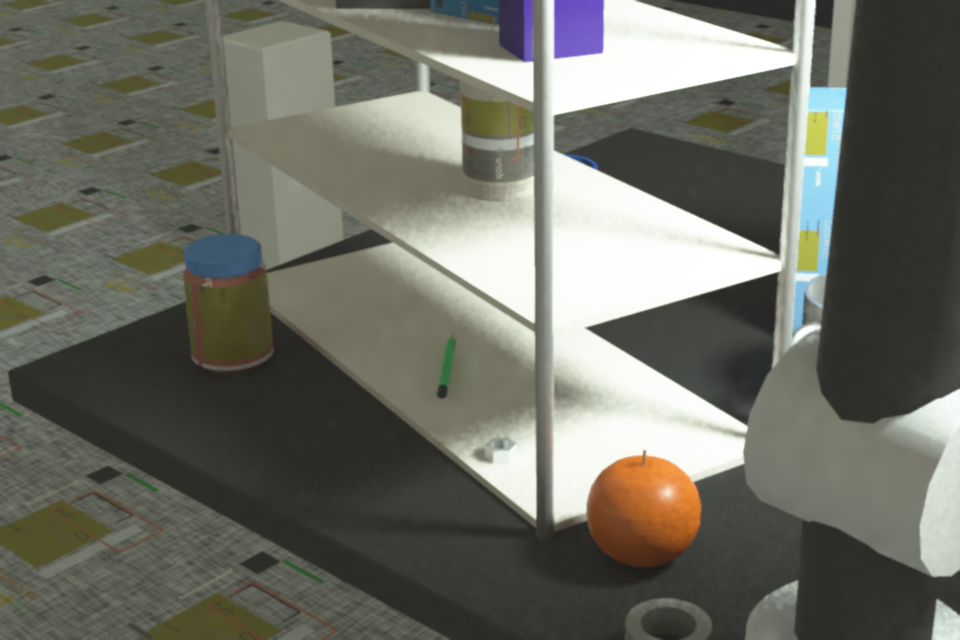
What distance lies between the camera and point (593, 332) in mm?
1288

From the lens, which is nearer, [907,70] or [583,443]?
[907,70]

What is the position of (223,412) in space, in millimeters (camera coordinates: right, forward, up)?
(-193, 1174, -70)

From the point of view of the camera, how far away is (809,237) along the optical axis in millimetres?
1224

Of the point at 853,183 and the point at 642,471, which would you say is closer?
the point at 853,183

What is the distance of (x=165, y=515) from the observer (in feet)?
7.157

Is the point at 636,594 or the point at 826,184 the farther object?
the point at 826,184

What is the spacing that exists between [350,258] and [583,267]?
0.437 metres

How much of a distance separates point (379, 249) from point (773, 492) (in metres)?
0.707

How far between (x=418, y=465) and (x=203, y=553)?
1.070 meters

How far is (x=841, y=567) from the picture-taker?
796mm

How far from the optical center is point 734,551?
988 millimetres

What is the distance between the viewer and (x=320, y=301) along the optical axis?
1342 millimetres

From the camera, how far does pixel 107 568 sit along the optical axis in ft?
6.770

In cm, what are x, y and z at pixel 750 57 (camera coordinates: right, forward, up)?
(16.9, 97.4, 16.4)

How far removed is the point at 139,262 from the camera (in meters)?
3.032

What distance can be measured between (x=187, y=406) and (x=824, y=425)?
57.0 centimetres
